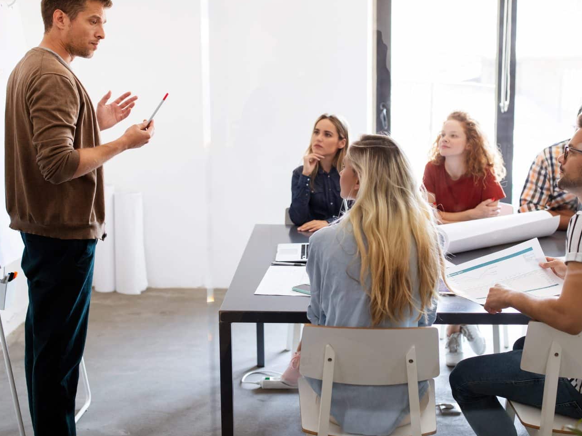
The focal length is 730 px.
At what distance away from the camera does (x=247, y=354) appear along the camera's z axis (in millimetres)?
3284

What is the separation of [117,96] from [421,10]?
1.83 meters

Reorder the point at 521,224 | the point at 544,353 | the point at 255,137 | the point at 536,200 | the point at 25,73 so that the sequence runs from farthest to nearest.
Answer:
the point at 255,137, the point at 536,200, the point at 521,224, the point at 25,73, the point at 544,353

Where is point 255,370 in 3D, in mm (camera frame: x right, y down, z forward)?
(-146, 635, 3087)

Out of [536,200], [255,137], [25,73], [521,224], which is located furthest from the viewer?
[255,137]

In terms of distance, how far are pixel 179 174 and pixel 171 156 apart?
0.38ft

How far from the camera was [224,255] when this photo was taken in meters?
3.68

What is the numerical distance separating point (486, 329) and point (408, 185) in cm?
206

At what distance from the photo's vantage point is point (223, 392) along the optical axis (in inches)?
75.4

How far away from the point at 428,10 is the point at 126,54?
5.64 ft

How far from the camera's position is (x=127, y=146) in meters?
2.07

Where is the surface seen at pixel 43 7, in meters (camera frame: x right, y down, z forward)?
(-0.70, -0.60, 2.07)

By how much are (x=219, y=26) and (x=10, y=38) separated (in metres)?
1.17

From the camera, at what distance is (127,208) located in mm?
4086

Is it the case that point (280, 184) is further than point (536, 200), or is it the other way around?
point (280, 184)

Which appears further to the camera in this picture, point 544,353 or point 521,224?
point 521,224

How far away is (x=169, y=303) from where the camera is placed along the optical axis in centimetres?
400

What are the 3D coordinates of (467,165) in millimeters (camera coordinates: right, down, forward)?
(733, -218, 3014)

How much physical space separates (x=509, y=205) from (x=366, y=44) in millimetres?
1239

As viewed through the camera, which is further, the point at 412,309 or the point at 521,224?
the point at 521,224

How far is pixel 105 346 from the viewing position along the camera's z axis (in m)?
3.41

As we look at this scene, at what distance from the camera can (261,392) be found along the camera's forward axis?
2886 mm

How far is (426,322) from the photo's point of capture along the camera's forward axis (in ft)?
5.73
